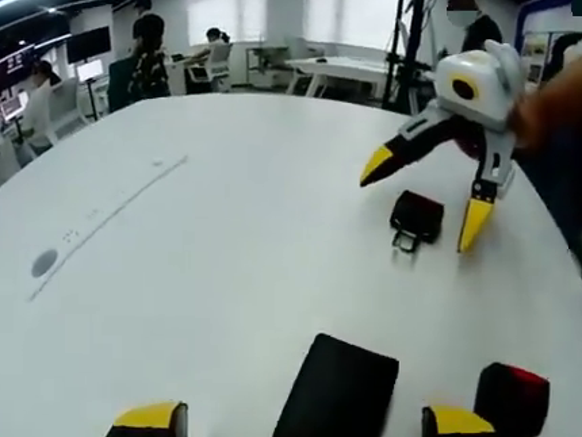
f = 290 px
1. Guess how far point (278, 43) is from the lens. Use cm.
361.8 centimetres
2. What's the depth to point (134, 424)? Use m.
0.072 metres
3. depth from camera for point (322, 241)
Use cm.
25.2 centimetres
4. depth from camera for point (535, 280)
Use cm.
21.3 centimetres
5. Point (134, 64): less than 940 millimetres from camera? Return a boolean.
false
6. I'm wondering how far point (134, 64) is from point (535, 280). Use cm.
292.5 centimetres
